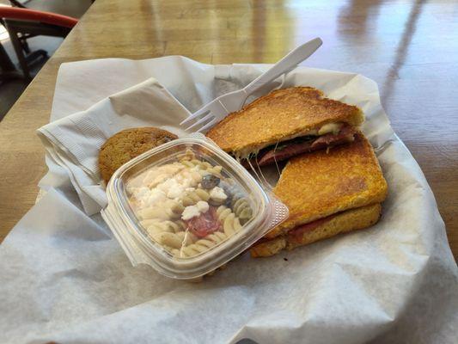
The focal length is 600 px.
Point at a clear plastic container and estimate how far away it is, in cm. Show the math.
Location: (187, 207)
Endpoints: (106, 207), (287, 211)
Size in pixels = √((287 − 106)² + (211 − 207)²) = 181 px
Physical size ≈ 12.8 cm
Depth = focal length × physical size / size in pixels = 600 × 12.8 / 181 = 42.4 cm
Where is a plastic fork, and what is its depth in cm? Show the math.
Location: (242, 95)
Endpoints: (186, 129), (321, 41)
Size in pixels = √((321 − 186)² + (129 − 41)²) = 161 px
Physical size ≈ 14.4 cm
Depth = focal length × physical size / size in pixels = 600 × 14.4 / 161 = 53.7 cm
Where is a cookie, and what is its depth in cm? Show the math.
Location: (129, 147)
Endpoints: (99, 163), (165, 130)
Size in pixels = √((165 − 99)² + (163 − 130)²) = 74 px
Physical size ≈ 6.1 cm
Depth = focal length × physical size / size in pixels = 600 × 6.1 / 74 = 49.5 cm
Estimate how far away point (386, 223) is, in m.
0.430
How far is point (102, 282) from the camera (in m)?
0.414
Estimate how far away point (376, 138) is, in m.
0.482
